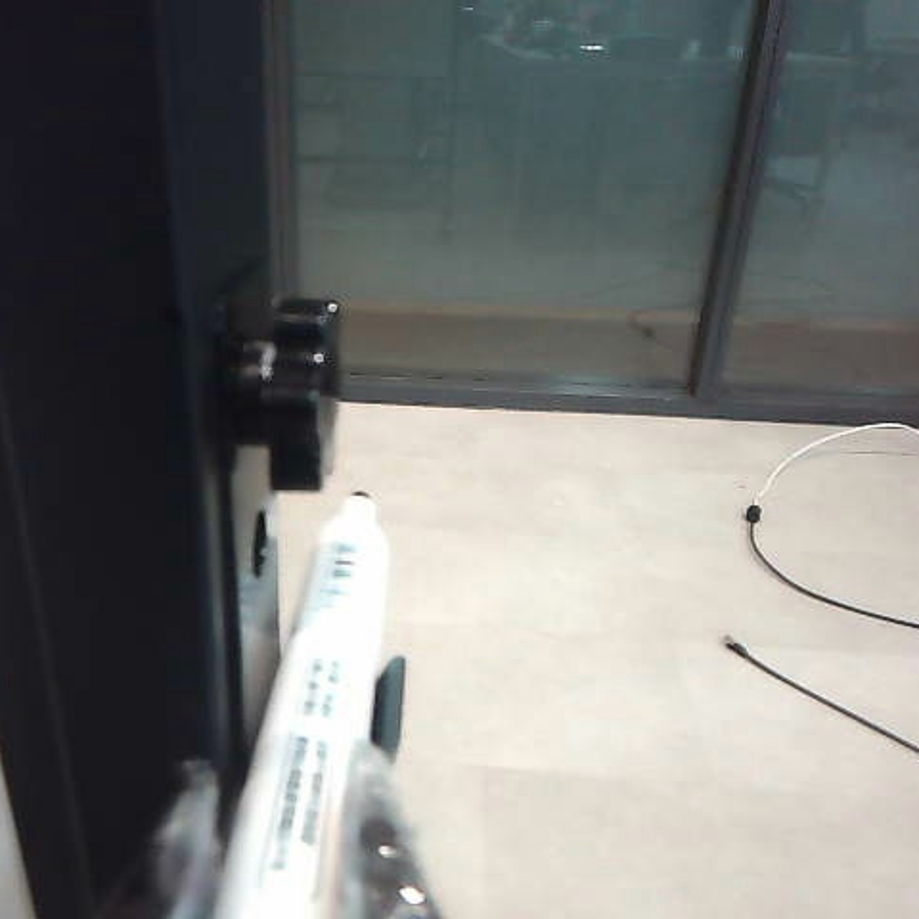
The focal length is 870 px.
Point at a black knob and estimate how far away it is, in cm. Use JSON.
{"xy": [288, 383], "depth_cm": 9.4}
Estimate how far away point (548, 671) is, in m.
1.362
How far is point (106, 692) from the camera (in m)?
0.104
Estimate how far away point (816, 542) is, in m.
1.709
